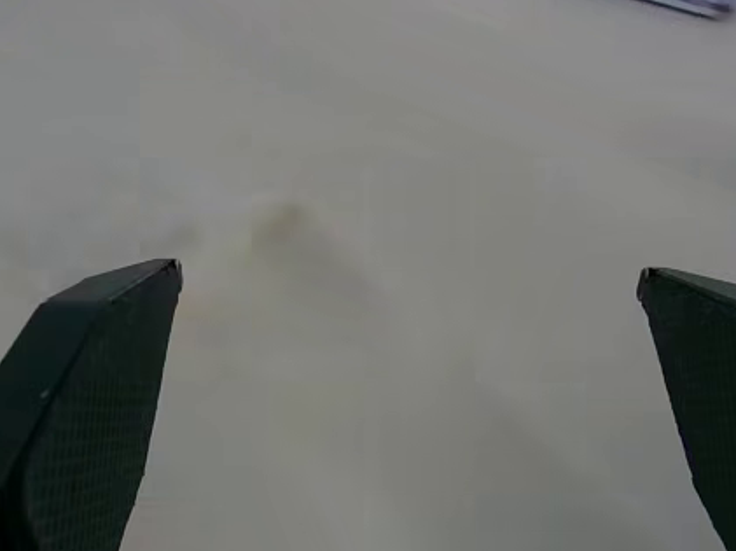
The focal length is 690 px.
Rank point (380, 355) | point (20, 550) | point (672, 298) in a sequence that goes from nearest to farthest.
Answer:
point (20, 550), point (672, 298), point (380, 355)

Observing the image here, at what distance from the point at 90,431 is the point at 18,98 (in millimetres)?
241

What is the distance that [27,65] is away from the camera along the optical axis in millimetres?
292

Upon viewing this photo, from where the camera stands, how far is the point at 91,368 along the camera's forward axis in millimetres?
70

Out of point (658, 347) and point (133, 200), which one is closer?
point (658, 347)

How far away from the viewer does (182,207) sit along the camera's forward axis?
0.220 metres

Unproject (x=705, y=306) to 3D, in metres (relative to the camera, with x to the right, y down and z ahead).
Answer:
(0.042, 0.004, 0.087)

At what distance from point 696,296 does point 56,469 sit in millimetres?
77

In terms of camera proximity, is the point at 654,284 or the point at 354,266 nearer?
the point at 654,284

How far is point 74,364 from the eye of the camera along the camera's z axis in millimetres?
67

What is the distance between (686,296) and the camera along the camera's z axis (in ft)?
0.304

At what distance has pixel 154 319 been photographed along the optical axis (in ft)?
0.290

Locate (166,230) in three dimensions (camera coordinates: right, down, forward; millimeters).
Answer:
(-61, -14, 209)

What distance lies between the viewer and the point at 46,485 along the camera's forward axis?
2.45 inches

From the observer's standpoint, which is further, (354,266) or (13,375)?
(354,266)

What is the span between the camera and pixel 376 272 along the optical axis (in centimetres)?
20.5

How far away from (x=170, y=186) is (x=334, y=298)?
0.075m

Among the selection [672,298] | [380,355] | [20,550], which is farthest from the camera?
[380,355]

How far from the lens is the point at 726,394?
0.080 meters

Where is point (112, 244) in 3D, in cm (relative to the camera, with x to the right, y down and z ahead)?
(-7.5, -0.9, 20.2)

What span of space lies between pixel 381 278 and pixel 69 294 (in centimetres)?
13.1

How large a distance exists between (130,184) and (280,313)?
79 millimetres

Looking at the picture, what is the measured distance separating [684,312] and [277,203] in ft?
0.507
